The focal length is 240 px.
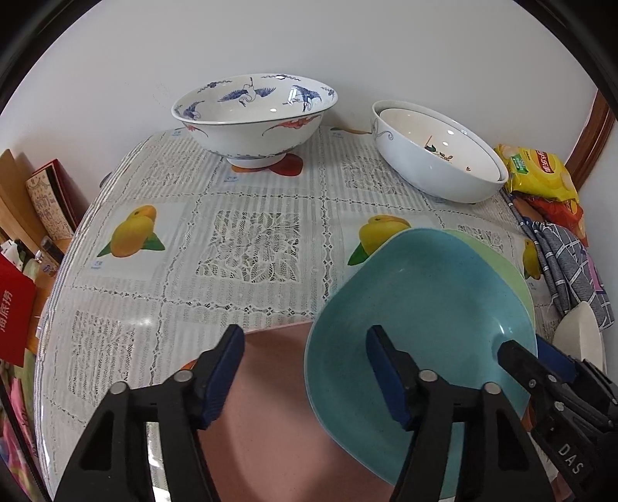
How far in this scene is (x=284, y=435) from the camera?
0.383ft

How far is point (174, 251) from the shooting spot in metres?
0.18

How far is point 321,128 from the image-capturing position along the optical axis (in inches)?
12.31

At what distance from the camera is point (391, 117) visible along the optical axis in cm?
26.7

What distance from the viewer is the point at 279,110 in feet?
0.87

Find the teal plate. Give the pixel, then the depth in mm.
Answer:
(425, 321), 127 mm

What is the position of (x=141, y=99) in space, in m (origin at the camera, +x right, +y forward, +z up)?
(-0.269, 0.245, 0.279)

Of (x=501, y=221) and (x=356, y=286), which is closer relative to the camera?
(x=356, y=286)

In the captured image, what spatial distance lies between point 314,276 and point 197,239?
105mm

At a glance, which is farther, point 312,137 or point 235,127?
point 312,137

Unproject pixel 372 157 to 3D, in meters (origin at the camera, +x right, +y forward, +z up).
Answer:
(0.089, 0.282, 0.147)

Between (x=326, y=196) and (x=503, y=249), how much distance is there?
231mm

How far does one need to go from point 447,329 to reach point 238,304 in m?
0.14

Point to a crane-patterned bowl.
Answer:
[255, 116]

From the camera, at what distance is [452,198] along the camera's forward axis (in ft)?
0.73

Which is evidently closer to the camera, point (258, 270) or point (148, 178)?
point (258, 270)

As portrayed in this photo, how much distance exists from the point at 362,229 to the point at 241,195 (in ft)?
0.40

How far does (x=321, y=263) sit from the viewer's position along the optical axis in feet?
0.61

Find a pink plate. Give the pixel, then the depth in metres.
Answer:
(278, 406), 0.124 metres

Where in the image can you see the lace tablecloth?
(247, 247)

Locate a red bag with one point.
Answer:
(16,309)

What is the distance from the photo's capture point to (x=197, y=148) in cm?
26.8
